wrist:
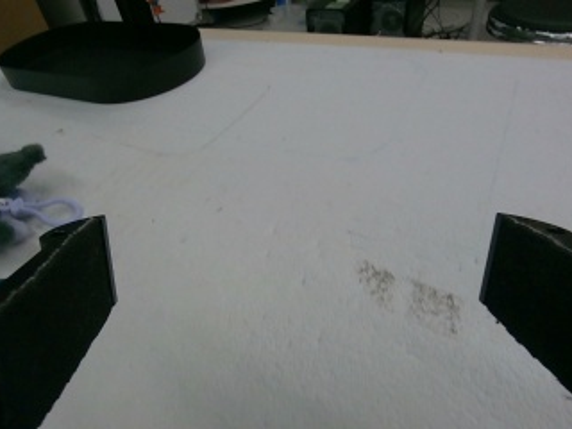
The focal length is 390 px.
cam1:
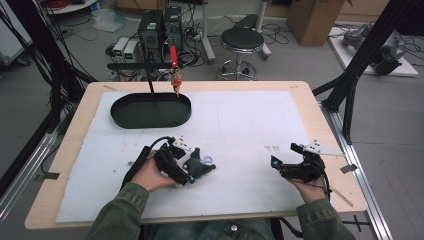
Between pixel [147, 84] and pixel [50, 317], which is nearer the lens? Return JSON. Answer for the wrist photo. {"answer": "pixel [50, 317]"}
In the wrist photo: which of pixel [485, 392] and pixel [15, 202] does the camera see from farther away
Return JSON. {"answer": "pixel [15, 202]"}
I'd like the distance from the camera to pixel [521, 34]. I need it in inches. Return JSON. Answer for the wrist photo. {"answer_in": 32.4}
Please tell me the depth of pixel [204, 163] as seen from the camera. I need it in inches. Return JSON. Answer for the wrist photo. {"answer_in": 11.4}
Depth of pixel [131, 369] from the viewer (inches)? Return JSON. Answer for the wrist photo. {"answer_in": 6.8}
